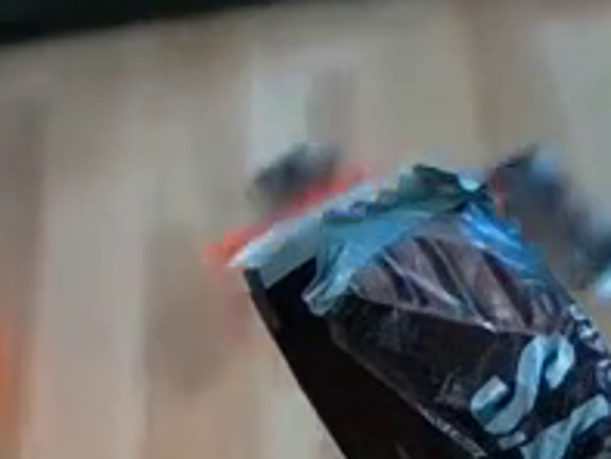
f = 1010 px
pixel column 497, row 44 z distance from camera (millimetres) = 440
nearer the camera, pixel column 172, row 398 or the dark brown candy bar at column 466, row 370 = dark brown candy bar at column 466, row 370
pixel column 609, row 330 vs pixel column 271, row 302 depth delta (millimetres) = 237
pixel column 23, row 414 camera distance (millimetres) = 380
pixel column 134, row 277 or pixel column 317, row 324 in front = pixel column 317, row 324
